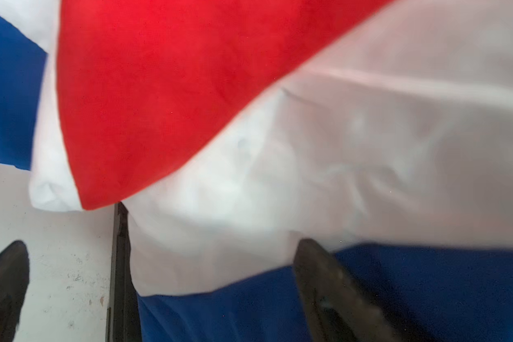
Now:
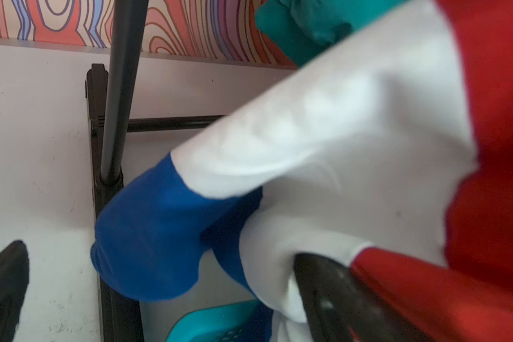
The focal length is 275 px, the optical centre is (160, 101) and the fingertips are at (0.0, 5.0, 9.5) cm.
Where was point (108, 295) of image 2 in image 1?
[122, 258]
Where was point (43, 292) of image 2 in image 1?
[64, 247]
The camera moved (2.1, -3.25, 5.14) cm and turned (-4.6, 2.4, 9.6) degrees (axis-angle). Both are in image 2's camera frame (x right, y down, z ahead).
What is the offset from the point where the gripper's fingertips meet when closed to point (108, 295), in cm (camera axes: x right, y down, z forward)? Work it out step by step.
Same point in image 1: (122, 258)
Lens distortion: small
Corrected for the turn = (122, 258) rotated by (4.6, -2.4, -9.6) degrees = (136, 236)
Parallax in y = 236 - 295 = -59 px
Pixels from centre = 236 - 101 = 135 px
Depth = (focal length × move down - pixels from centre × move ahead) / parallax = (275 × (-3.25) - 135 × 5.14) / (-59) = (-893.75 - 693.9) / (-59) = -1587.65 / (-59) = 26.9 cm
Right of the camera ≈ -5.2 cm
Down from the camera ≈ 17.8 cm
From the fingertips = (right, down, depth) - fingertips = (-5.2, 17.8, 26.9) - (0.0, 5.0, 9.5) = (-5.2, 12.8, 17.4) cm
Is that point where the fingertips would close? no
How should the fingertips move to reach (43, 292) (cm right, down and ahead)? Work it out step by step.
Same point in image 1: (64, 247)
Lens distortion: small
Corrected for the turn = (64, 247) rotated by (4.6, -2.4, -9.6) degrees = (78, 236)
Parallax in y = 236 - 292 = -56 px
Pixels from centre = 236 - 101 = 135 px
Depth = (focal length × move down - pixels from centre × move ahead) / parallax = (275 × (-3.25) - 135 × 5.14) / (-56) = (-893.75 - 693.9) / (-56) = -1587.65 / (-56) = 28.4 cm
Right of the camera ≈ -12.2 cm
Down from the camera ≈ 18.5 cm
From the fingertips = (right, down, depth) - fingertips = (-12.2, 18.5, 28.4) - (0.0, 5.0, 9.5) = (-12.2, 13.5, 18.9) cm
Is that point where the fingertips would close? no
